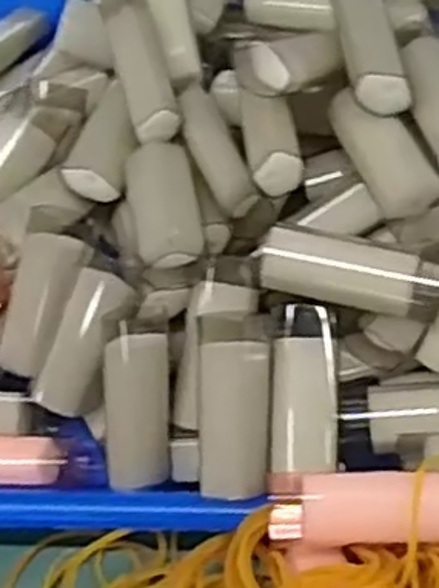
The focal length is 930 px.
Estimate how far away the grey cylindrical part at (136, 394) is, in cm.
31.2
